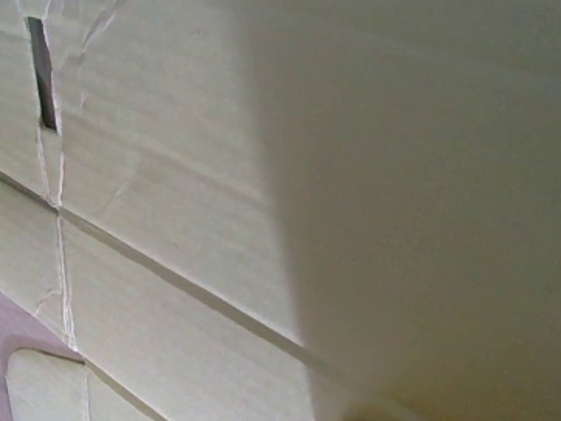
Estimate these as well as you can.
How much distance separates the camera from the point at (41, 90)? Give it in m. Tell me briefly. 0.105 meters, roughly.
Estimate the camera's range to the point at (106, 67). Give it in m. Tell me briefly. Somewhere near 0.092 meters.
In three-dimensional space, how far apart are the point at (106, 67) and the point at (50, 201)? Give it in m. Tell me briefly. Looks like 0.038 meters.
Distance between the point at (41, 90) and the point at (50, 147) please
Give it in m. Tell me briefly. Roughly 0.011 meters in a straight line.
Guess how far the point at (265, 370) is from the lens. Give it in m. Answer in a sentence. That's 0.099 meters.
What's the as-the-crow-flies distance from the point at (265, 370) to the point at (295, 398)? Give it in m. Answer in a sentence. They're about 0.006 meters apart.
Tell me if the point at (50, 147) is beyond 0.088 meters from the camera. Yep.
